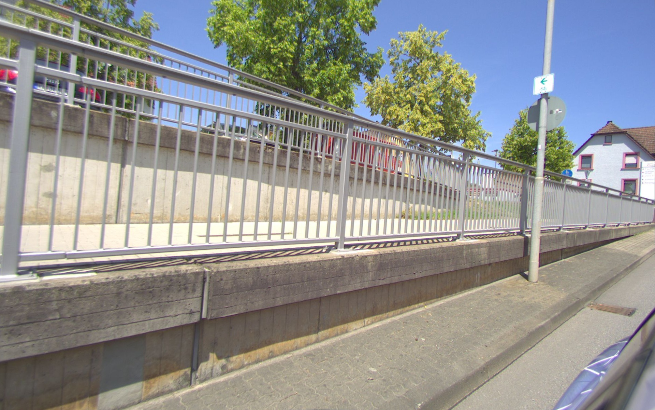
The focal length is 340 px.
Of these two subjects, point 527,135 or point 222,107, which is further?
point 527,135

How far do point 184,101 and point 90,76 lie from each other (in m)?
0.55

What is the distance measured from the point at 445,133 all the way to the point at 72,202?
17967mm

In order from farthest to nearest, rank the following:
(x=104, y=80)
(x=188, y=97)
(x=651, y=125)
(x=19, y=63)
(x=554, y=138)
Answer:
(x=651, y=125) → (x=554, y=138) → (x=188, y=97) → (x=104, y=80) → (x=19, y=63)

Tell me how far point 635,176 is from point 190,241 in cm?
4786

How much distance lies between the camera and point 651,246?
10246 millimetres

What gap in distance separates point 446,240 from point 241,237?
108 inches

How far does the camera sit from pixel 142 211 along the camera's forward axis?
5389 mm

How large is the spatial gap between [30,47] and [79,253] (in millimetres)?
1522

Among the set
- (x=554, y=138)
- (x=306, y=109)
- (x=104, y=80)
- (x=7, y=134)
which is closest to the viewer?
(x=104, y=80)

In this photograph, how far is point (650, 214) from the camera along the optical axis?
1730cm

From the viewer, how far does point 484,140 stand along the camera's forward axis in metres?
19.4

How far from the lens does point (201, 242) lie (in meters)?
3.59

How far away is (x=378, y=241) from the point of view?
4261mm

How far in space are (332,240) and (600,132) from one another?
4719 centimetres

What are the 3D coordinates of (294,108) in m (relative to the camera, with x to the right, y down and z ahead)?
(-0.25, -0.78, 2.95)

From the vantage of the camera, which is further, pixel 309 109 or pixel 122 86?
pixel 309 109

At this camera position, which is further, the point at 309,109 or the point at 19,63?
the point at 309,109

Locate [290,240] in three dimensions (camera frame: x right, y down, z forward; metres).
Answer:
(-0.39, 0.45, 4.02)

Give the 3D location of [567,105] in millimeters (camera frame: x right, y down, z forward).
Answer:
(4020, -1503, 5563)

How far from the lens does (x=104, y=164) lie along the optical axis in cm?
505

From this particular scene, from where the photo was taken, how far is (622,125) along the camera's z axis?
3732 centimetres

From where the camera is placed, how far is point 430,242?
14.0 ft
